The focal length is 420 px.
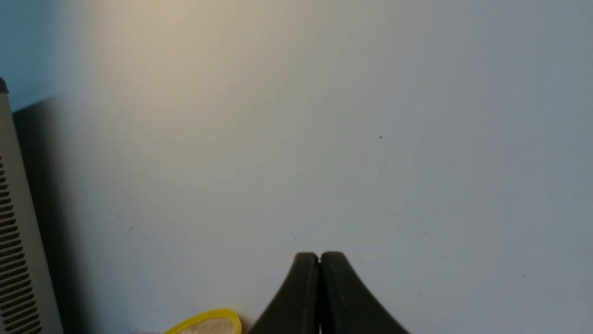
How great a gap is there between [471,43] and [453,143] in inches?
2.36

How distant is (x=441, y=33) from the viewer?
25.8 centimetres

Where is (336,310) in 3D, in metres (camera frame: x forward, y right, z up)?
(0.083, 0.006, -0.027)

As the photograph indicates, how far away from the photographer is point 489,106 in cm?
25.4

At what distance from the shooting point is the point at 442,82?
261mm

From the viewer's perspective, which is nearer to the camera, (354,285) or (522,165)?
(354,285)

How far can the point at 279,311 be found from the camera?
82 mm

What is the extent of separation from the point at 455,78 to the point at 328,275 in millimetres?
199

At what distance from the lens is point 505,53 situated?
0.247m

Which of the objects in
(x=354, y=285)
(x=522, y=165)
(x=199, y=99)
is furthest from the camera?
(x=199, y=99)

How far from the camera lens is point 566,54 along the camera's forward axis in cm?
23.7

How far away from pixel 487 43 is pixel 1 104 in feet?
1.307

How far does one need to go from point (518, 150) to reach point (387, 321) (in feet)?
0.690

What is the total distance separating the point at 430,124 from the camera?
0.267 meters

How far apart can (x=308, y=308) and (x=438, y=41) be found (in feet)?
0.723

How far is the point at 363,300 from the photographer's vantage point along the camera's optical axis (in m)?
0.087

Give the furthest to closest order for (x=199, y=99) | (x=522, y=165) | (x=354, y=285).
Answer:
(x=199, y=99) > (x=522, y=165) > (x=354, y=285)

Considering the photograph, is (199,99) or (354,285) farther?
(199,99)

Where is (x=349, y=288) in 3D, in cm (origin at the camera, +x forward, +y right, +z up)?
(9.2, 1.0, -2.5)

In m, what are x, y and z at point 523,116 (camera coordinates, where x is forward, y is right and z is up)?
(0.249, 0.128, 0.034)

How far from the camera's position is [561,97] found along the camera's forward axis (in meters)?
0.241

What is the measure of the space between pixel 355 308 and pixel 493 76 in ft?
0.702
